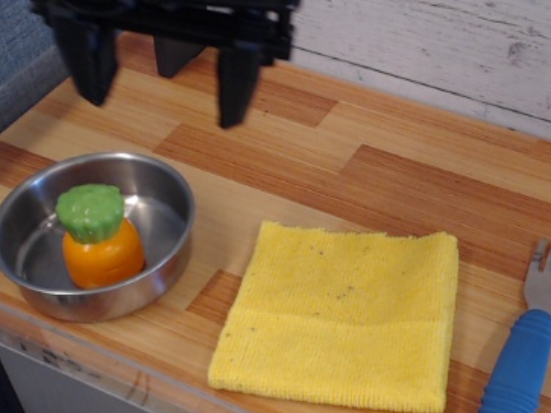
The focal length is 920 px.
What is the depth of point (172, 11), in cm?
35.2
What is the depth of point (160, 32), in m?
0.355
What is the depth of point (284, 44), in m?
0.353
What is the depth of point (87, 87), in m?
0.372
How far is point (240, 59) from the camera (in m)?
0.349
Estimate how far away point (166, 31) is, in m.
0.354
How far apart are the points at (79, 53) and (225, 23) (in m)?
0.058
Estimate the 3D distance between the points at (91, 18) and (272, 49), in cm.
6.8
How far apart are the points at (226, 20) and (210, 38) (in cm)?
0.9
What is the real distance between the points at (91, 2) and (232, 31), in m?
0.054
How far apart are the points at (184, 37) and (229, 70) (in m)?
0.022
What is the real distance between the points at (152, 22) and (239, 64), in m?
0.037
